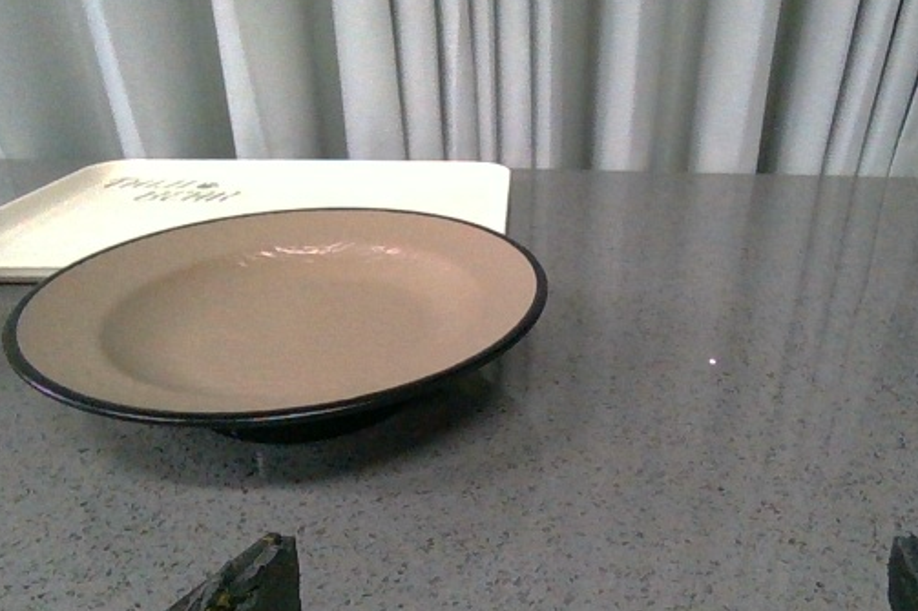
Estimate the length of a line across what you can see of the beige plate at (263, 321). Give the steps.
True size ~ 21.0 cm
Edge pixels: (5, 347), (543, 306)
Apparent size = sqrt((543 - 5)**2 + (347 - 306)**2) = 540 px
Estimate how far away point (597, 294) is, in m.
0.443
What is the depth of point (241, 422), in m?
0.238
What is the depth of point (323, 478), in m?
0.277
